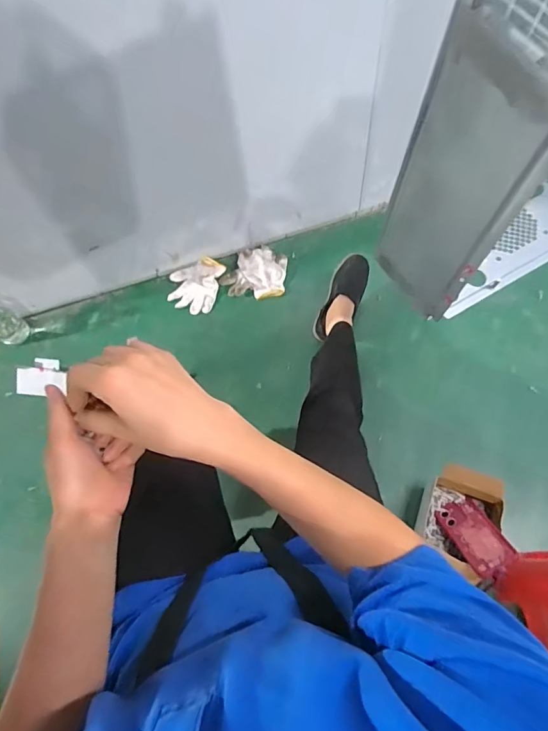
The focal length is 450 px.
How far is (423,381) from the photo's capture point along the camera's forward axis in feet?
3.751

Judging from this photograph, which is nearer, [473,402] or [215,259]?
[473,402]

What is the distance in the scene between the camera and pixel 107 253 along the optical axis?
1.211 m

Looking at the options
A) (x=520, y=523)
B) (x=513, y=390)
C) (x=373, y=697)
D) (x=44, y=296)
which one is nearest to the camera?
(x=373, y=697)

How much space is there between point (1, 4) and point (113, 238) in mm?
536

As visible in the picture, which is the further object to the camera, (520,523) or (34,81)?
(520,523)

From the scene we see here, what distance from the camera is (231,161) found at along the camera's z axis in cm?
113.9

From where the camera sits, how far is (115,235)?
3.831 ft

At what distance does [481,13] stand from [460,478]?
2.692 ft

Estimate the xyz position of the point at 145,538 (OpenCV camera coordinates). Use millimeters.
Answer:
(-195, 261, 695)

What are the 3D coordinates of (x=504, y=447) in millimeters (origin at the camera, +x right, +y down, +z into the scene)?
(569, 202, 1102)

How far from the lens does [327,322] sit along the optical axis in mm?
1136

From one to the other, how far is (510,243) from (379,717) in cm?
47.4

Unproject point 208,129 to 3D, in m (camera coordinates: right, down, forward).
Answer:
(-0.153, -0.558, 1.062)

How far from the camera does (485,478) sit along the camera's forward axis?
2.906ft

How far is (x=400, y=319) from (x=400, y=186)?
82.5cm

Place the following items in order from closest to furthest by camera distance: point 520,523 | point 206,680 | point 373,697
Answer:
point 373,697, point 206,680, point 520,523

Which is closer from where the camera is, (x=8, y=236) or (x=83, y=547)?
(x=83, y=547)

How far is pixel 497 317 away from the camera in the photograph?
1187 millimetres

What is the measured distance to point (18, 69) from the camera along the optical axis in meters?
0.782

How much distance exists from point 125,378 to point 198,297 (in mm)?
993

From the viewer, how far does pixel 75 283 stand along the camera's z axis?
125.1 cm

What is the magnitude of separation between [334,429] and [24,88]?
2.684 ft
